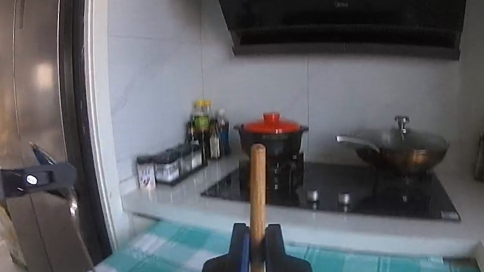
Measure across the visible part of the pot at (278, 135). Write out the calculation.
Physical size ≈ 20.2 cm
Edge pixels: (239, 135), (302, 135)
Size in pixels = 302 - 239 = 63 px
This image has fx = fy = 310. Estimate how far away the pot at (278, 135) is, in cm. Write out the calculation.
Distance = focal length * physical size / size in pixels = 310 * 20.2 / 63 = 99.4 cm
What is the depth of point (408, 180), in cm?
83.4
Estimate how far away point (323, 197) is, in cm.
87.3
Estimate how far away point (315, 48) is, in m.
1.079
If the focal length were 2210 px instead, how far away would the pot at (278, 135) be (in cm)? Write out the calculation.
Distance = focal length * physical size / size in pixels = 2210 * 20.2 / 63 = 708.6 cm
